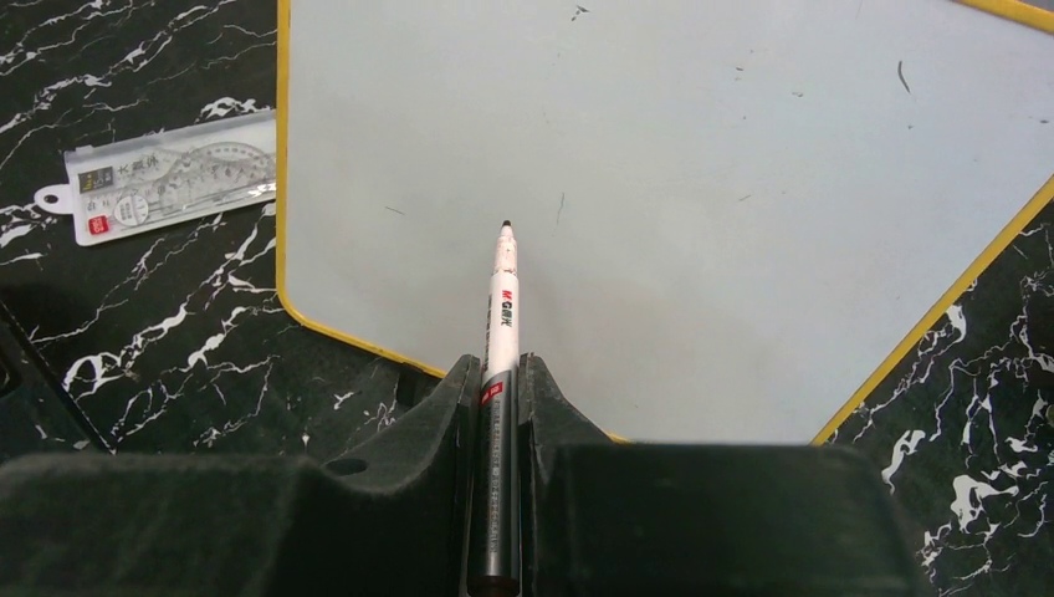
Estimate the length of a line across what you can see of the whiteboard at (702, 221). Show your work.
True size ≈ 36.9 cm
Endpoints: (280, 221), (1007, 221)
Size in the image = 1007 - 280 = 727 px
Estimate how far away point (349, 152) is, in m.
0.29
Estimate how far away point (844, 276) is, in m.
0.26
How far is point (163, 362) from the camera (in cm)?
37.1
